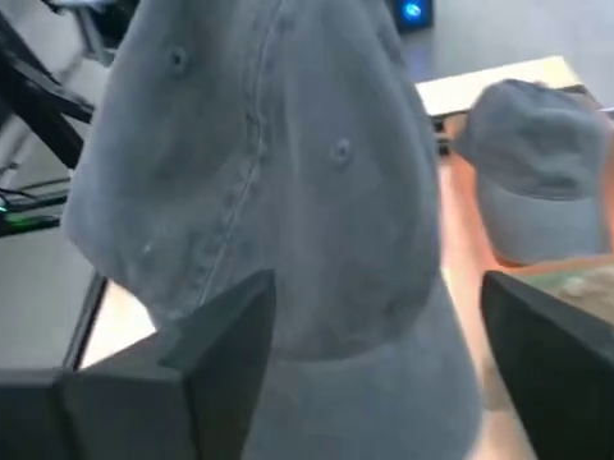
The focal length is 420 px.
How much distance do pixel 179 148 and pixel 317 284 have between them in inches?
2.23

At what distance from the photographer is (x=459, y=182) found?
22.31 inches

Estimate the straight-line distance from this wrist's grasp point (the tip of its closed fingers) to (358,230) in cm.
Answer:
2.2

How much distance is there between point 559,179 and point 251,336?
420 mm

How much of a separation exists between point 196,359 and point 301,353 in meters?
0.071

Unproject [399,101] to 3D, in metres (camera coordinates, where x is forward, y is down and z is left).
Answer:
(0.115, -0.036, -0.026)

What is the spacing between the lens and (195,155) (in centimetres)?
12.4

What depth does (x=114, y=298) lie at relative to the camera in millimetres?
601

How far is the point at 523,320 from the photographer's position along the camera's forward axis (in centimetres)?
8.2

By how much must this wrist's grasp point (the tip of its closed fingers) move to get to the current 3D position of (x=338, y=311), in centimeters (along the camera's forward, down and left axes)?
(1.9, 0.7, 0.9)

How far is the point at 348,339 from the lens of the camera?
0.426 ft

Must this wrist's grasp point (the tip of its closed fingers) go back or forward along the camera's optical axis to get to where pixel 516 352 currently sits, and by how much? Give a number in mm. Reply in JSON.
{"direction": "back", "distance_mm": 22}

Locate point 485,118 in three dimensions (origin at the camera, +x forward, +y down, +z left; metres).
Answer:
(0.420, -0.117, -0.186)

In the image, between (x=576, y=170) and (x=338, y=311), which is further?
(x=576, y=170)

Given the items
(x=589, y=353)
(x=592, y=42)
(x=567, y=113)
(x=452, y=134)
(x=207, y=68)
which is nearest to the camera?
(x=589, y=353)

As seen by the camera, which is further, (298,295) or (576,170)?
(576,170)

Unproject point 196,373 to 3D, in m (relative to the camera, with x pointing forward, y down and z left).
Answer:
(0.064, 0.022, 0.017)

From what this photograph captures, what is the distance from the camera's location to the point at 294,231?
123mm

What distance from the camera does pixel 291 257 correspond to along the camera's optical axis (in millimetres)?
125

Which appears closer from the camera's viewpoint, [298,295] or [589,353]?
[589,353]

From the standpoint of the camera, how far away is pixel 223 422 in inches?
2.97

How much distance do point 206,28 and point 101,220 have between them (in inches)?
2.66

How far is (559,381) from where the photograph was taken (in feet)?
0.234

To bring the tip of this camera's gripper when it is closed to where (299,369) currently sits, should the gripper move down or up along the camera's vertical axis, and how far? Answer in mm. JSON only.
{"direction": "down", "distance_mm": 26}

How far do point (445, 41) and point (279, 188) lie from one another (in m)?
2.486

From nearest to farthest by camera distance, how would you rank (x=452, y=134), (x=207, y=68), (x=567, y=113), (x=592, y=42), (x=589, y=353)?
(x=589, y=353)
(x=207, y=68)
(x=567, y=113)
(x=452, y=134)
(x=592, y=42)

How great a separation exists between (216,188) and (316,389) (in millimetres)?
70
